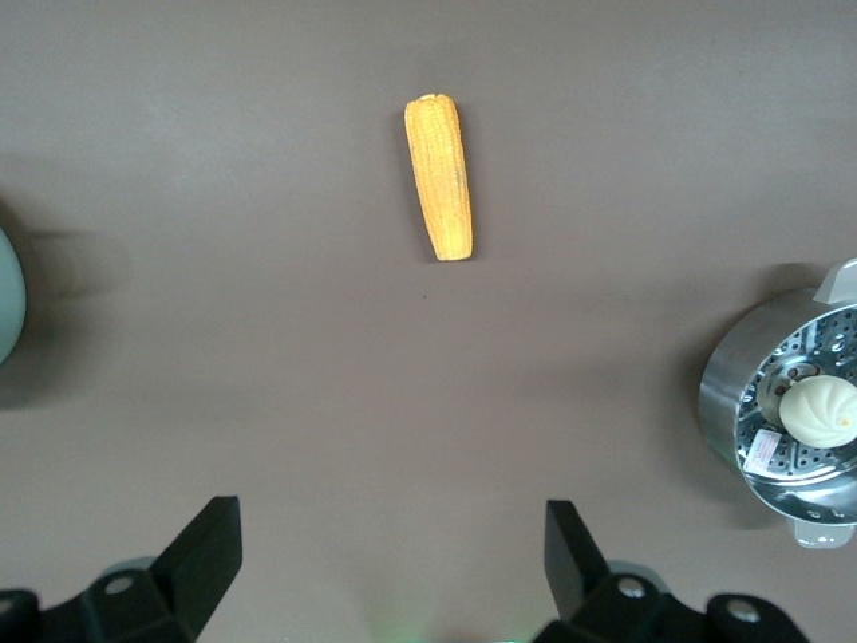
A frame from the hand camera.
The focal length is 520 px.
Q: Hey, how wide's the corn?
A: around 46 mm
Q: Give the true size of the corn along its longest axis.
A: around 151 mm
